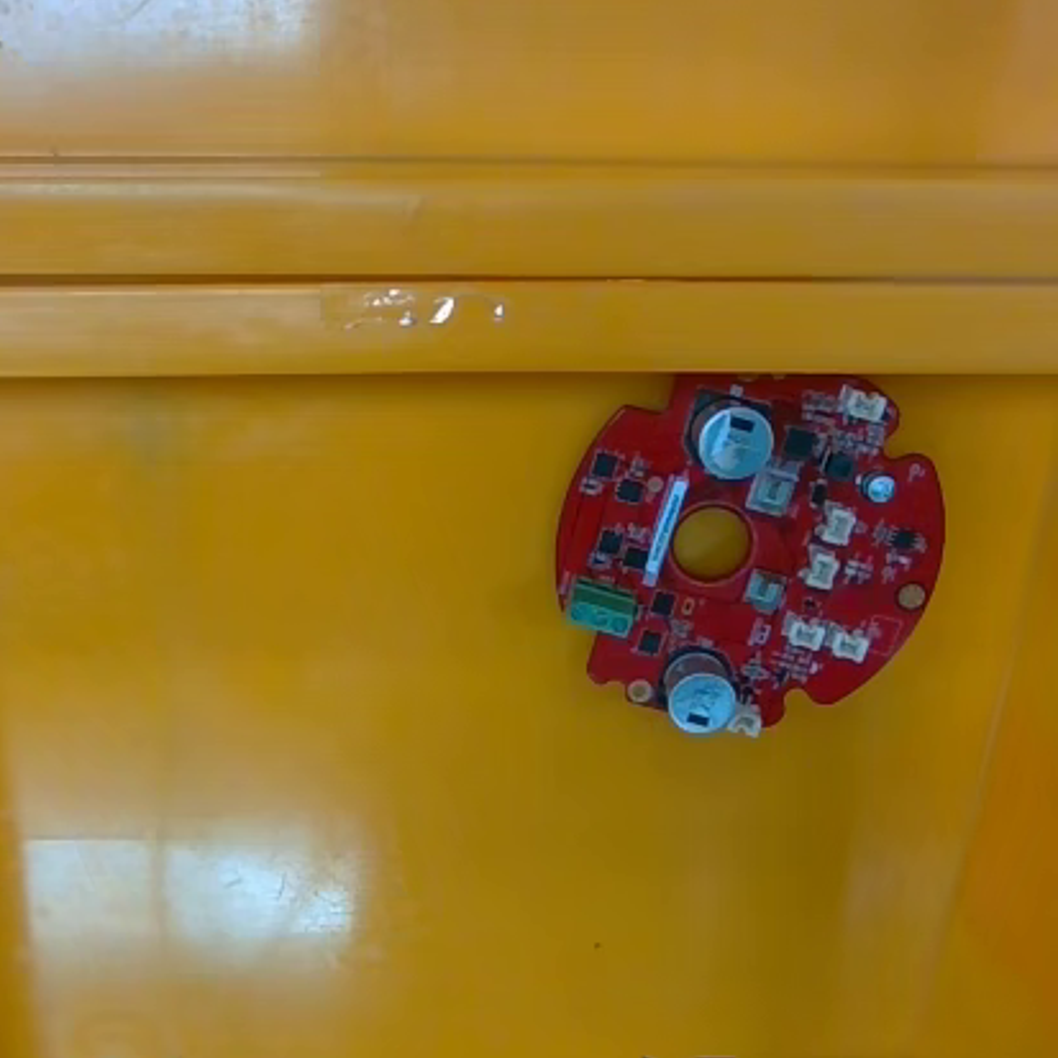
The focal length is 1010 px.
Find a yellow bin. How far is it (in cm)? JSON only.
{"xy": [219, 352], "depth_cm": 17.4}
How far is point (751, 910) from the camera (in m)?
0.299
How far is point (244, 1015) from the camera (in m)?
0.312
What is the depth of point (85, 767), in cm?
27.8
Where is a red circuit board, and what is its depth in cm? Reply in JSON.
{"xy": [826, 585], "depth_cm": 23.8}
